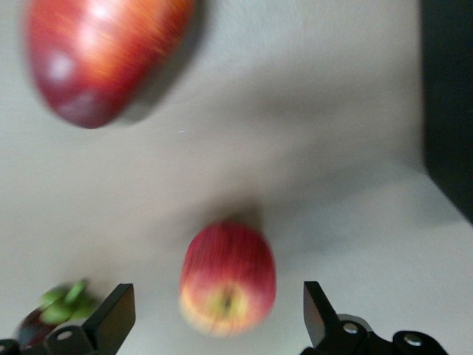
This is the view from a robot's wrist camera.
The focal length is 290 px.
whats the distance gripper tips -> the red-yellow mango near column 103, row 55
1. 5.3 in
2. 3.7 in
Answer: 1
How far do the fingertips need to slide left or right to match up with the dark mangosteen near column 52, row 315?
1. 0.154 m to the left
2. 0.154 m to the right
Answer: 1
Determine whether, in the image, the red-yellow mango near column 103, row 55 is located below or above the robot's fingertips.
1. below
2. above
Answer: 2
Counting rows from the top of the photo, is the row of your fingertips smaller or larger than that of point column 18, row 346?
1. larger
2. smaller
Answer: 2
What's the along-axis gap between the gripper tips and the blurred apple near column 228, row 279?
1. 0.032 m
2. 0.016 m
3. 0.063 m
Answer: 2
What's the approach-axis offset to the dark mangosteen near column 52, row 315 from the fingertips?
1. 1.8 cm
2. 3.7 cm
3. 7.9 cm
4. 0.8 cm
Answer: 3
